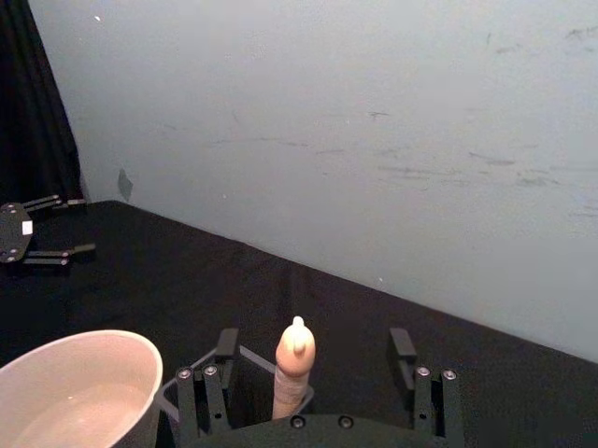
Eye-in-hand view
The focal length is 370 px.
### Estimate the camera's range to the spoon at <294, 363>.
Around 15.1 cm.

